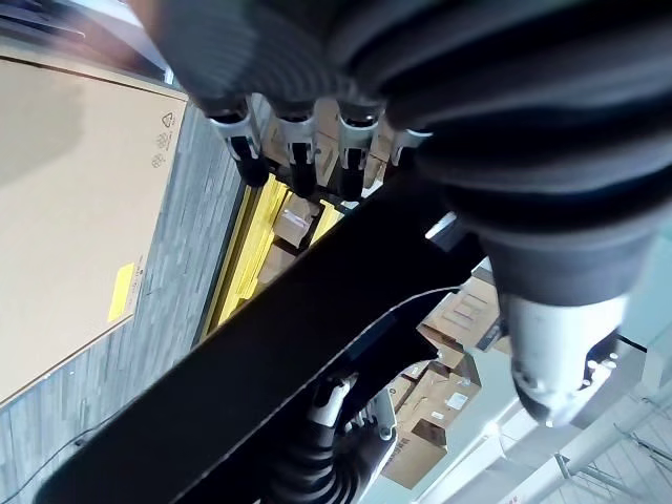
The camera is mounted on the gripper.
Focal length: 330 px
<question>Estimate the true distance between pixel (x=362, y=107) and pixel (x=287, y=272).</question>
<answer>2.5 inches</answer>
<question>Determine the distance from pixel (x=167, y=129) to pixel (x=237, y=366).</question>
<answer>18.1 inches</answer>
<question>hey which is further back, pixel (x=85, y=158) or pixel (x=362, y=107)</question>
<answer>pixel (x=85, y=158)</answer>
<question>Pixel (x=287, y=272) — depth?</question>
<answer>4.9 inches</answer>
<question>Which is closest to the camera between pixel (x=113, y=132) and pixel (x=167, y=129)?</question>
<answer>pixel (x=113, y=132)</answer>
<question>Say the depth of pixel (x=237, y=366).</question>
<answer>4.4 inches</answer>
